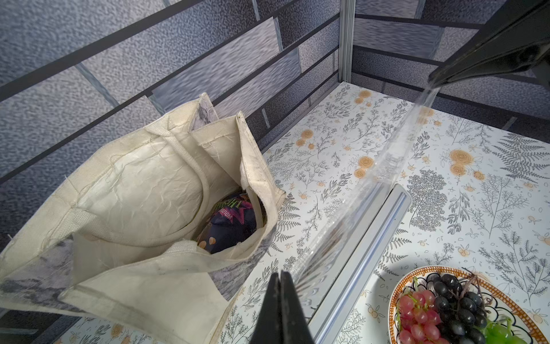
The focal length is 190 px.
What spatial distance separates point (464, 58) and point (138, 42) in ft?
1.483

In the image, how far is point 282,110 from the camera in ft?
2.151

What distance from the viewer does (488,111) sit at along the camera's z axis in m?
0.548

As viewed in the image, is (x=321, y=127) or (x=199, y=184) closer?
(x=199, y=184)

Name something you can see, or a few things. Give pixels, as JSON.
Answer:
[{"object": "long cream-and-grey dispenser box", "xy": [366, 256]}]

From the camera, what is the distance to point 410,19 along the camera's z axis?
0.550 m

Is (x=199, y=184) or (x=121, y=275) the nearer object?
(x=121, y=275)

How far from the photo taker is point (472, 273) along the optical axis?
0.316 metres

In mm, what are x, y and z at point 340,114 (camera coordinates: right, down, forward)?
(213, -181, 661)

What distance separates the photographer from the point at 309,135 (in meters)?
0.630

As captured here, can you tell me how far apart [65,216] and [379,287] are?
0.499 meters

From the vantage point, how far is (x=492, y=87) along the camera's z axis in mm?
511

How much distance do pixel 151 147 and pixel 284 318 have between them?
0.335 metres

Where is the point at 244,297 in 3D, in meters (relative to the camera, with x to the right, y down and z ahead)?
(-0.069, 0.246, 0.401)

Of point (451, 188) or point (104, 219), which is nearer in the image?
point (104, 219)

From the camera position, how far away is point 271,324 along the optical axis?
0.208 feet

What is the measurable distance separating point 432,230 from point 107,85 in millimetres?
665

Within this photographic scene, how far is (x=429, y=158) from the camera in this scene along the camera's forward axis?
497 mm
